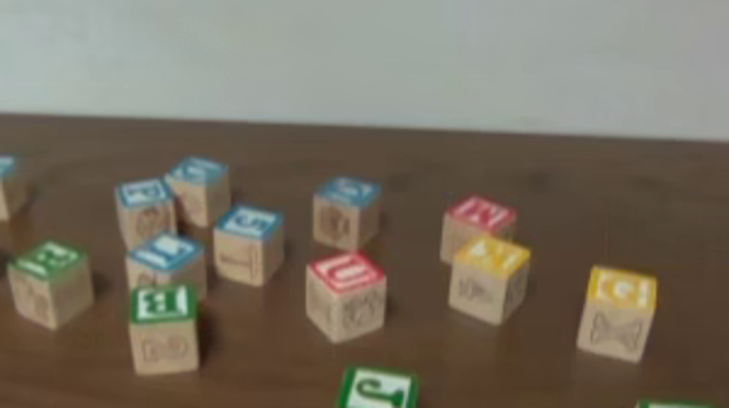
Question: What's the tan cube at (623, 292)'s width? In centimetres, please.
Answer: Maybe 2.9 centimetres.

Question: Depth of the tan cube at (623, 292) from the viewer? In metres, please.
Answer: The depth is 0.373 metres.

